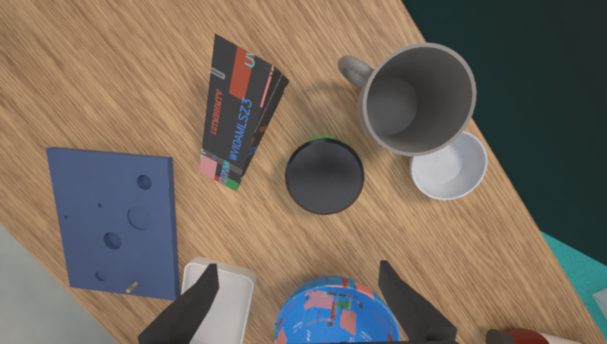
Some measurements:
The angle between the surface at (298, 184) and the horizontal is 0°.
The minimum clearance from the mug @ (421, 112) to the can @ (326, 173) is 2.1 cm.
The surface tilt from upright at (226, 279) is 90°.
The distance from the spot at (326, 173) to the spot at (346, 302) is 18.9 cm.
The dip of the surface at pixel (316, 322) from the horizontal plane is 47°.
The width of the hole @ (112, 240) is 2.6 cm.
